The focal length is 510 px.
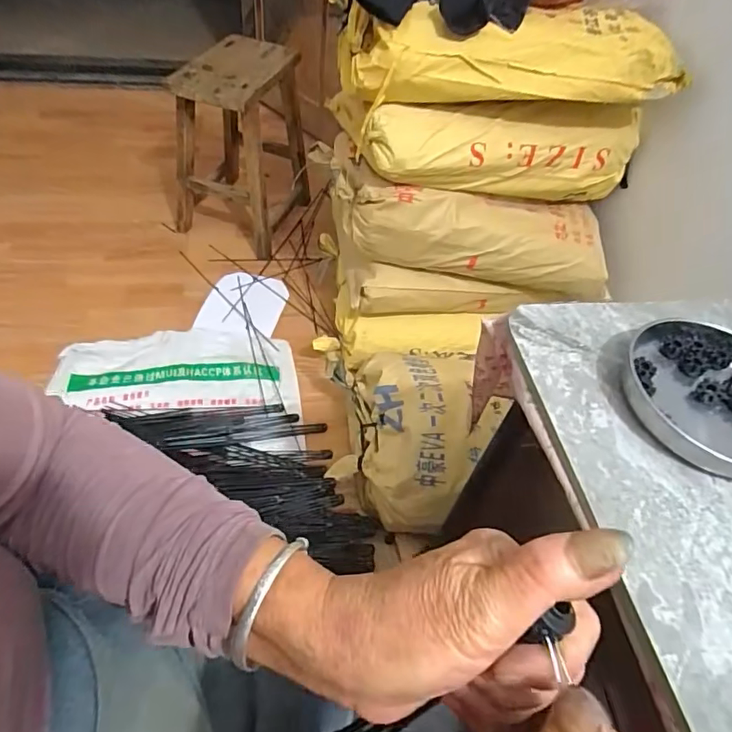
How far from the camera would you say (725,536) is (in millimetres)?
357

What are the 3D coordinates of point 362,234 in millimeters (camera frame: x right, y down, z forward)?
(-11, -298, 1122)

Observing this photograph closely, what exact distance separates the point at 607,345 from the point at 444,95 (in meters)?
0.712

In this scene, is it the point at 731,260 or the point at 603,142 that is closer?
the point at 603,142

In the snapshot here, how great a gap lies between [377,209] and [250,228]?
2.800 ft

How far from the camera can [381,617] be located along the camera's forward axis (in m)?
0.199

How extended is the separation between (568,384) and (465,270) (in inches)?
32.12

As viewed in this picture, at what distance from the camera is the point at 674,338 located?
45.6 cm

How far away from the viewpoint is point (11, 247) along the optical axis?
1611mm

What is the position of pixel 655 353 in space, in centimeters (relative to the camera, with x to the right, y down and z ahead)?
(25.4, -1.3, 45.7)

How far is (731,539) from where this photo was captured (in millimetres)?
356

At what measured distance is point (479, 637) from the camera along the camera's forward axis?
0.613 feet

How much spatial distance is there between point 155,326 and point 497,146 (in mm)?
1086

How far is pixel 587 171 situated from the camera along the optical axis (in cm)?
113.1

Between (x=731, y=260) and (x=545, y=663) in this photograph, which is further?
(x=731, y=260)

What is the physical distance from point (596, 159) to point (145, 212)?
1.553m

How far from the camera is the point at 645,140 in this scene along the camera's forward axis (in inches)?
58.75

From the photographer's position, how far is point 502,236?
44.41 inches

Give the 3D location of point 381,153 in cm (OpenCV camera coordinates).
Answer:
(2.7, -41.8, 97.1)

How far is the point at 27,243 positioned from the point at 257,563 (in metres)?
1.827

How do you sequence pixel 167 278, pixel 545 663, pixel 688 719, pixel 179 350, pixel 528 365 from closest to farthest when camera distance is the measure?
1. pixel 545 663
2. pixel 688 719
3. pixel 528 365
4. pixel 179 350
5. pixel 167 278

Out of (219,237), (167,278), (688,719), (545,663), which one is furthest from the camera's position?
(219,237)
